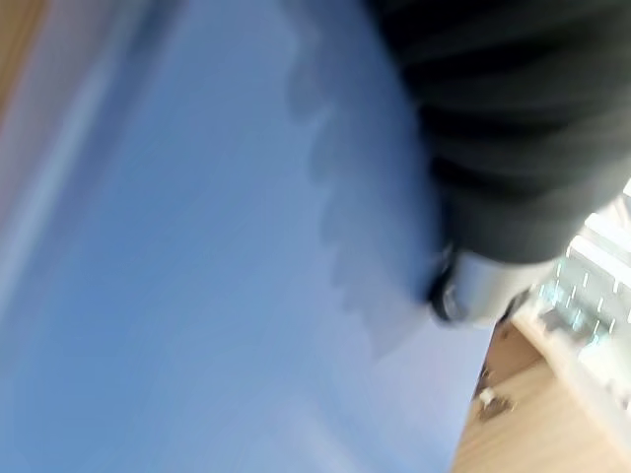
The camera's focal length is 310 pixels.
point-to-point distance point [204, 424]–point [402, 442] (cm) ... 11
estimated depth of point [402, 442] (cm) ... 15
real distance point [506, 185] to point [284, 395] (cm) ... 8
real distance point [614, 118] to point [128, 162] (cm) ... 8
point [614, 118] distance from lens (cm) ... 5
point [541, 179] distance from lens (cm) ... 6
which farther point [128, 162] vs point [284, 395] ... point [284, 395]
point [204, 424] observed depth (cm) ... 8
